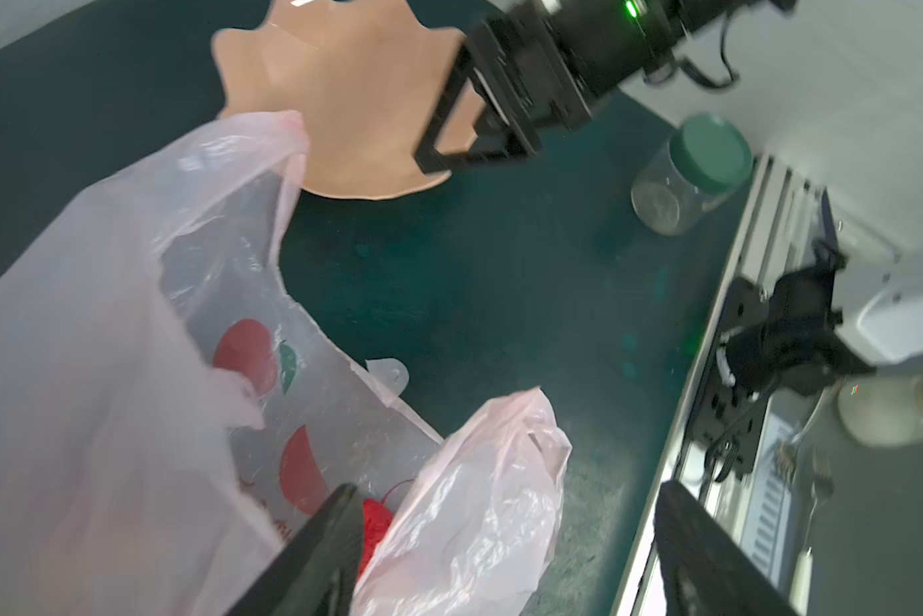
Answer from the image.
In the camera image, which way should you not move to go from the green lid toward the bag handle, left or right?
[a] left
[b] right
b
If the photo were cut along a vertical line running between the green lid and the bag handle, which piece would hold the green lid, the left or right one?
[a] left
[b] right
b
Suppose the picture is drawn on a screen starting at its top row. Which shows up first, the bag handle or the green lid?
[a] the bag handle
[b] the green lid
b
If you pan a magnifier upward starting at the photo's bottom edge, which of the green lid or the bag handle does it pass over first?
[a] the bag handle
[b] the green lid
a
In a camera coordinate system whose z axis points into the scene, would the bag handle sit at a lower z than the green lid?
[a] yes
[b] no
a
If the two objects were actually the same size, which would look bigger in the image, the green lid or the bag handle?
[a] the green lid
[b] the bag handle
b
